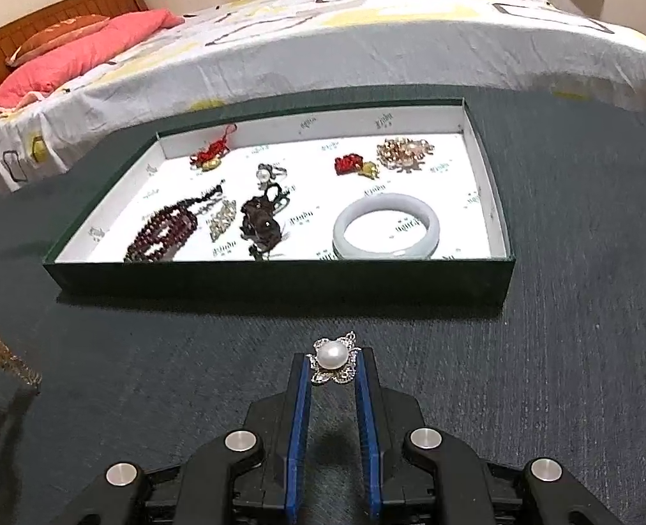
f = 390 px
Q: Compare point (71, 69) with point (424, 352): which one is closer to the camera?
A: Point (424, 352).
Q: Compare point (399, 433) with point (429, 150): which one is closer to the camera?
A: Point (399, 433).
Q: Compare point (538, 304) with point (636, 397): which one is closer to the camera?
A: Point (636, 397).
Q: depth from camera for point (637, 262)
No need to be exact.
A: It's 0.19 metres away.
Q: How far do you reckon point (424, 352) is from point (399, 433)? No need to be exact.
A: The distance is about 0.11 metres.
